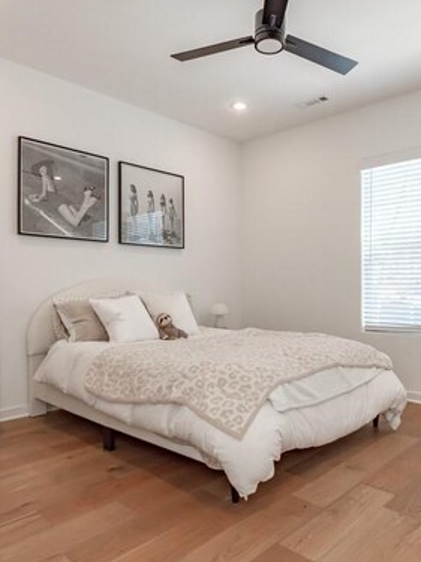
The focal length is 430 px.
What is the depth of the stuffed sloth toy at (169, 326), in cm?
354.1
